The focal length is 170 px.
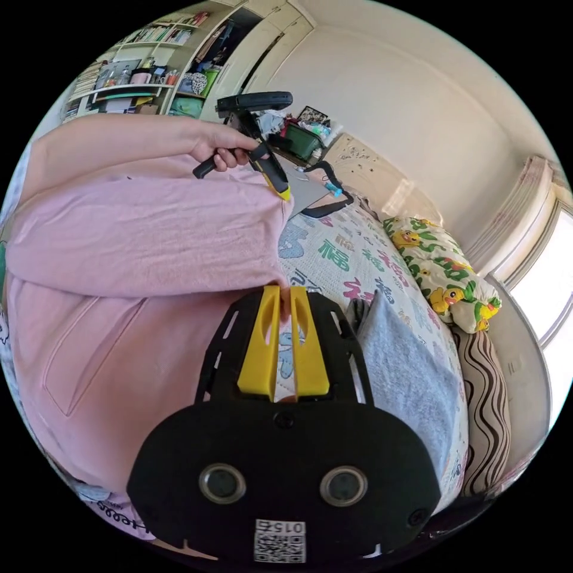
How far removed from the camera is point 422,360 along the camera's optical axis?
0.731ft

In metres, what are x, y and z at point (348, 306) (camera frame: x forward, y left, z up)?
(0.286, -0.112, -0.027)

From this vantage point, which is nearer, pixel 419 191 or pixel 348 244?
pixel 348 244

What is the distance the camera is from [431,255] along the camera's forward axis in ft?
2.67

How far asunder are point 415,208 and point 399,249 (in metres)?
1.13

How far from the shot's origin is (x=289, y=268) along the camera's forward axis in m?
0.30

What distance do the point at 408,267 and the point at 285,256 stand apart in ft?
3.06

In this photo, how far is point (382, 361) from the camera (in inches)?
7.73

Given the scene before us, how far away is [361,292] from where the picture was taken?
0.37 metres

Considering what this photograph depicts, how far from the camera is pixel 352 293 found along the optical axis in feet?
1.13

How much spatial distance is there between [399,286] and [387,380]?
1.544ft

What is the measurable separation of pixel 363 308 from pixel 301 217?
32.8cm

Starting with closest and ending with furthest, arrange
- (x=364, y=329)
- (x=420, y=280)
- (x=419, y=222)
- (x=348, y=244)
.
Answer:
1. (x=364, y=329)
2. (x=348, y=244)
3. (x=420, y=280)
4. (x=419, y=222)

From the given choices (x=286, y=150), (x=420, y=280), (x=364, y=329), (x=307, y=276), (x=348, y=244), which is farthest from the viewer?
(x=286, y=150)

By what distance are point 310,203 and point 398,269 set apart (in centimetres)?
50.6

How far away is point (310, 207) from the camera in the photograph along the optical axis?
0.58 metres

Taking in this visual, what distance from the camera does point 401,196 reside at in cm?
150.9

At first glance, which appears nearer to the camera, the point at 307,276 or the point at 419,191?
the point at 307,276

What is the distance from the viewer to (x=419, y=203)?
1.46 metres

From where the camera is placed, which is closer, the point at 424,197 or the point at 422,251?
the point at 422,251

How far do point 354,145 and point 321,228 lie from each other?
1.91 m

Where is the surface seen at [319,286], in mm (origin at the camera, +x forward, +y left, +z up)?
(306, -63, 9)

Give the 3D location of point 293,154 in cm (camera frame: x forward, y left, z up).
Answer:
(153.1, -10.2, 152.1)
